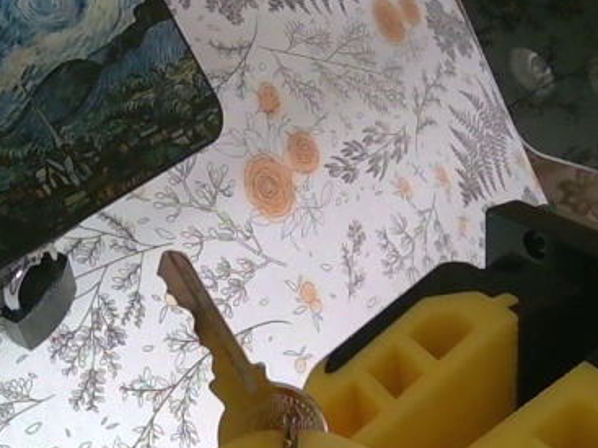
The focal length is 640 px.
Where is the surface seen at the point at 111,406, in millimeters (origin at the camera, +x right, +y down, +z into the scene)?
(-80, 78, 268)

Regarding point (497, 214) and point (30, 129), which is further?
point (30, 129)

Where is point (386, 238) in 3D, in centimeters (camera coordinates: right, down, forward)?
(6.0, 1.0, 43.9)

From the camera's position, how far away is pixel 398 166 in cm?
47.0

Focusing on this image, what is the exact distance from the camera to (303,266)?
14.69 inches

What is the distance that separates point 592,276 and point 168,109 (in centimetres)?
15.8

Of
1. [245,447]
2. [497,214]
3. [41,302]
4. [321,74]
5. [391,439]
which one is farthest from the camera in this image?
[321,74]

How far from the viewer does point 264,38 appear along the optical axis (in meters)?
0.40

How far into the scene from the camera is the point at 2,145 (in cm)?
18.2

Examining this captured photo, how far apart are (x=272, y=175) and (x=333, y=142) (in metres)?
0.07

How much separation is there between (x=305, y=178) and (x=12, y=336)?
0.20 m

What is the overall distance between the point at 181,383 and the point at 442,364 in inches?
8.01

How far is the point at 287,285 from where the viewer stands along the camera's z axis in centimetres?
36.0

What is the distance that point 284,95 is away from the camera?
0.40m

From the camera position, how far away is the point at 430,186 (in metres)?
0.50

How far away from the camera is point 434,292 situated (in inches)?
5.18

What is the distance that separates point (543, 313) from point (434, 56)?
1.531ft

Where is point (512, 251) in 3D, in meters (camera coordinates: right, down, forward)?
(0.047, 0.006, 0.142)

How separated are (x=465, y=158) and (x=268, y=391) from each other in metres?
0.47

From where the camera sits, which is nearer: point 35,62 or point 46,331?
point 35,62

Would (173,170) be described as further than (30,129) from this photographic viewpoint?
Yes

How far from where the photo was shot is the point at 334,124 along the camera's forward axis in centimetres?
42.6

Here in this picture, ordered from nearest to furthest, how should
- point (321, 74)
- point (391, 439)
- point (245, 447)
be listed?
1. point (245, 447)
2. point (391, 439)
3. point (321, 74)
